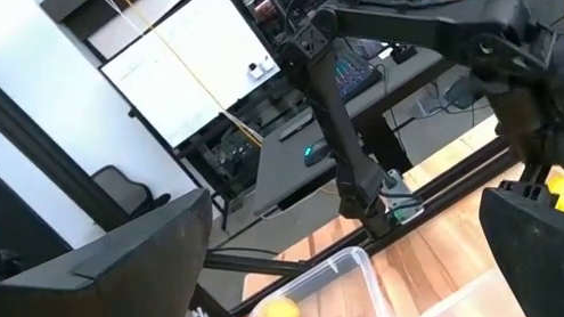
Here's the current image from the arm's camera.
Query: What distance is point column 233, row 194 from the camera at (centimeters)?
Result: 372.1
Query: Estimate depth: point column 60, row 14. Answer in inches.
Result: 128.8
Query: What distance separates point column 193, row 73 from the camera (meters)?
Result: 3.156
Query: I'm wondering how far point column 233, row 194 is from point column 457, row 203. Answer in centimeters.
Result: 318.8
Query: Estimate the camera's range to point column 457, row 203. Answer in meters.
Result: 0.643
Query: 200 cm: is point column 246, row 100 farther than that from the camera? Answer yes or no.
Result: yes
